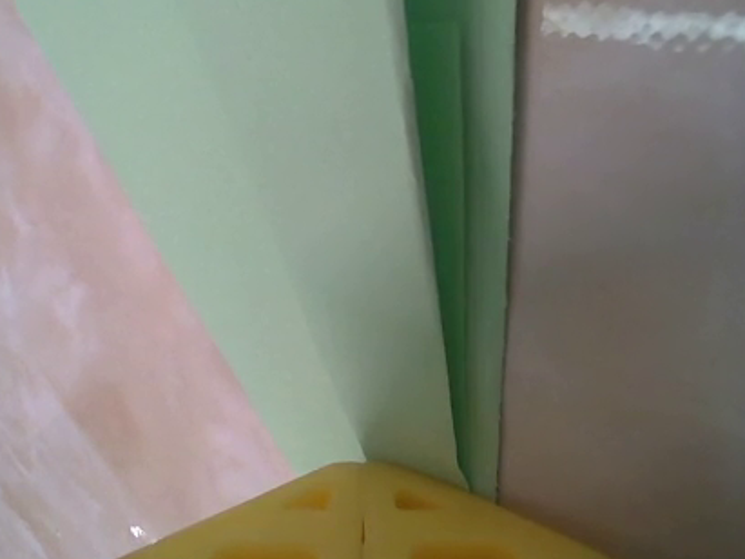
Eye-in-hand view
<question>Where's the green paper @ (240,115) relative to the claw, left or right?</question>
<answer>Left, as far as I can tell.</answer>
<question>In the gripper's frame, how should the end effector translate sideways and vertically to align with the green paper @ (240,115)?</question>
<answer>Shift 0.7 inches left and 1.8 inches up.</answer>
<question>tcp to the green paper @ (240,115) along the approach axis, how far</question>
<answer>0.8 inches forward.</answer>
